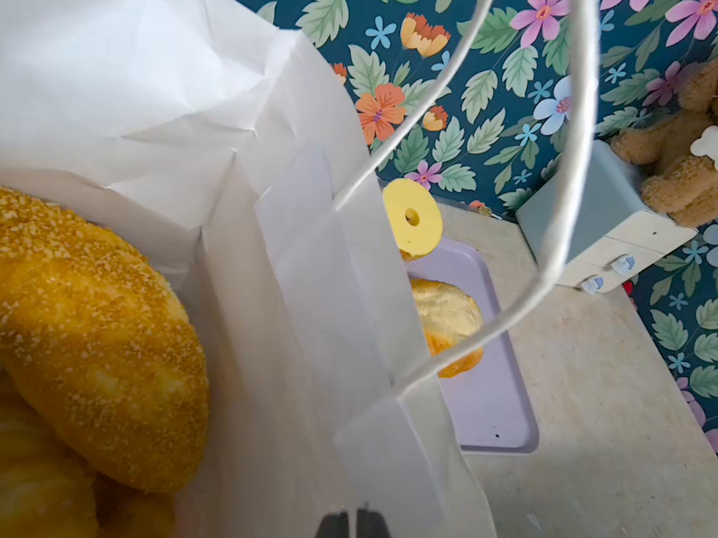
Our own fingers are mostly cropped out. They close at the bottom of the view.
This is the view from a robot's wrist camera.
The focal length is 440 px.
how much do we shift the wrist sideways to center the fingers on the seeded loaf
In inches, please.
4.7 in left.

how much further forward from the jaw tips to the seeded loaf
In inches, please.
3.6 in.

